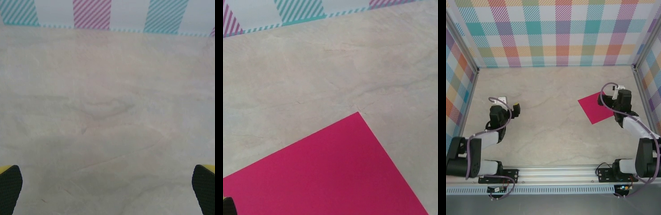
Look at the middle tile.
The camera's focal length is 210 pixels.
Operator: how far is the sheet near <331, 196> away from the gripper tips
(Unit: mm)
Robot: 133 millimetres
